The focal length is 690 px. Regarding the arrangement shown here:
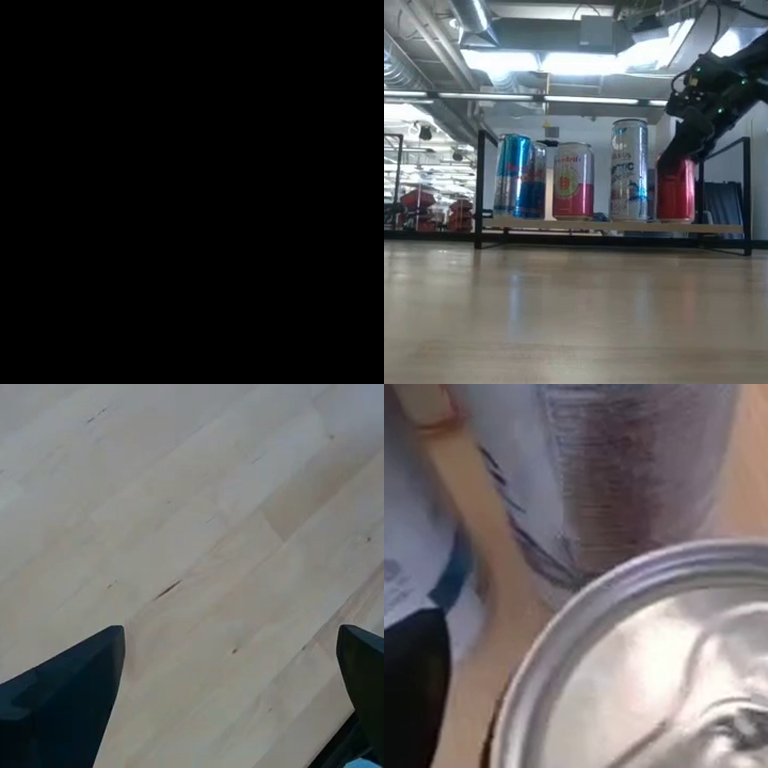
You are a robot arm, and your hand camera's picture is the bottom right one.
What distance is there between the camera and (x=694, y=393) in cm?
10.9

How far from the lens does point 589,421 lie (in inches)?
4.22

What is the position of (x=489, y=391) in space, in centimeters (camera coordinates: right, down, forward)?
(-1.3, -2.9, 10.7)

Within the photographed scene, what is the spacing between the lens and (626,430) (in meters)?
0.110

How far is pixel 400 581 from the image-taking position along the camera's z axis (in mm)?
155

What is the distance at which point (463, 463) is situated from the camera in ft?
0.779

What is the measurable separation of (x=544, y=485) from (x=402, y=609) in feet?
0.186

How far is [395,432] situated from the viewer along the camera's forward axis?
13.2 centimetres

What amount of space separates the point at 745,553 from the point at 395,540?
0.085m

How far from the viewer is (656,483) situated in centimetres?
12.7

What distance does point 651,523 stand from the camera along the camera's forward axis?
5.51 inches

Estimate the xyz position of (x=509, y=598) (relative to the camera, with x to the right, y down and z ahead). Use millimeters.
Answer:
(-20, 7, 216)

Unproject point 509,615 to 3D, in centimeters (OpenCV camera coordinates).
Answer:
(-2.0, 1.2, 21.4)

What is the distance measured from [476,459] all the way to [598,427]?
136 mm

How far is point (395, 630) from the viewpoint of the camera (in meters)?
0.100
